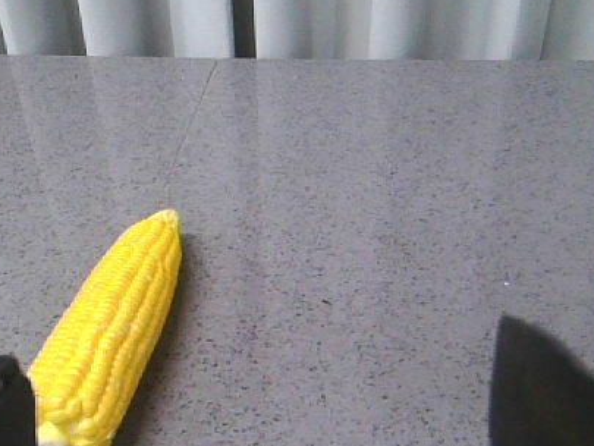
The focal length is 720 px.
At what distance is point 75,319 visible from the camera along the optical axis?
339mm

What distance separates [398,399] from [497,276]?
119mm

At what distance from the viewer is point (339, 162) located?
0.553 metres

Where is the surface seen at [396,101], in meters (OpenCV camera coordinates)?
(0.087, -0.106, 0.637)

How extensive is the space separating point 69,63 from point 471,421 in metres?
0.539

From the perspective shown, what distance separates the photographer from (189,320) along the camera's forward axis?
1.344 ft

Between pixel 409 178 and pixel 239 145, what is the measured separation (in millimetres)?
138

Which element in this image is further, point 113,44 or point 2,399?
point 113,44

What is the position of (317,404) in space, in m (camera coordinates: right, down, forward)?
(0.010, 0.089, 0.362)

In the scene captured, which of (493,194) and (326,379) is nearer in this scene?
(326,379)

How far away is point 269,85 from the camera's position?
66.6cm

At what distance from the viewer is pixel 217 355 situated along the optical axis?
1.271 feet

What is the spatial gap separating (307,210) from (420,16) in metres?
0.308

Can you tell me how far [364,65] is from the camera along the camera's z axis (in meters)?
0.704

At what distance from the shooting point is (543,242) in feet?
1.541

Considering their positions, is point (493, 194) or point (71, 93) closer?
point (493, 194)

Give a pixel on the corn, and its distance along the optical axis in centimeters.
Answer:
[112,339], 33.1 centimeters

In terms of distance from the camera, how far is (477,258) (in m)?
0.456
